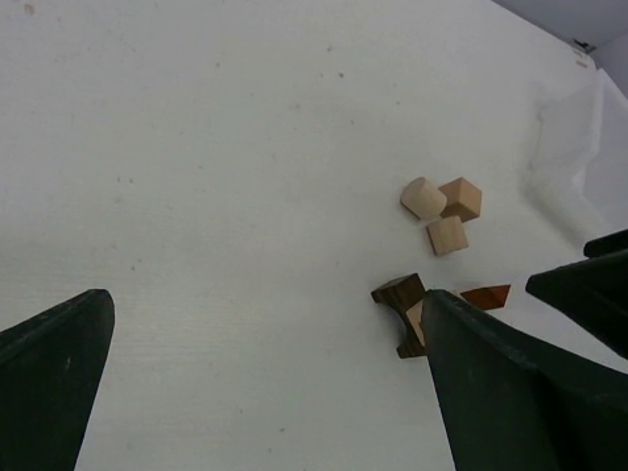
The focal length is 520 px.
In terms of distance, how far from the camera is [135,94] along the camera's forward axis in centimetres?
34.8

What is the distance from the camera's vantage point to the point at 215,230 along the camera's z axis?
35.4 centimetres

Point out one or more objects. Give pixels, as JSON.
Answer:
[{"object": "clear tray", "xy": [593, 151]}]

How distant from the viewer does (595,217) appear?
1.958 ft

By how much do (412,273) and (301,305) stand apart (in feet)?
0.323

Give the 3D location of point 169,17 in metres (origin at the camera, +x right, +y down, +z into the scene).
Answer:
(-0.109, -0.164, 0.383)

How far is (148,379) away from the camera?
300 mm

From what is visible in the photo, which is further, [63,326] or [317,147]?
[317,147]

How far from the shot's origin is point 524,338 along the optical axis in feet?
0.332

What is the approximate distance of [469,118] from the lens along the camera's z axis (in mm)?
575

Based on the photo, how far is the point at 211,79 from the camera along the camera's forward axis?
38.9 centimetres

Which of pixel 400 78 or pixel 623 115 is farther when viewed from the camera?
pixel 623 115

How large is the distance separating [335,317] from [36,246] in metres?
0.212

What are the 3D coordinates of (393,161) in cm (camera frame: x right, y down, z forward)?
(7.3, -6.8, 48.2)

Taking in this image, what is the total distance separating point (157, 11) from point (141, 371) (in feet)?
0.857

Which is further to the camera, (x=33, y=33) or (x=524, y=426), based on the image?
(x=33, y=33)

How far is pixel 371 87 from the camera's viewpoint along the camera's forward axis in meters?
0.493

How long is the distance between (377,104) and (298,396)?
0.282m
